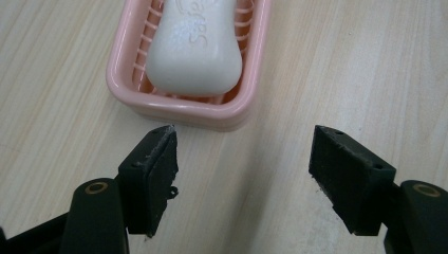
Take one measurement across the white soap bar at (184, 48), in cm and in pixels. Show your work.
True span: about 4.5 cm
Edges: (149, 48), (238, 48)
Span in the image = 238 - 149 = 89 px
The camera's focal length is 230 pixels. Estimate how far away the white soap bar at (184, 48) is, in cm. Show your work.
Depth = focal length * true span / span in the image = 230 * 4.5 / 89 = 11.6 cm
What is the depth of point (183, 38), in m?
0.110
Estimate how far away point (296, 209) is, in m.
0.139
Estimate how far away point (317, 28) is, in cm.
15.9
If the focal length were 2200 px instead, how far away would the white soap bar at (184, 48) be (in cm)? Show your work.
Depth = focal length * true span / span in the image = 2200 * 4.5 / 89 = 111.2 cm
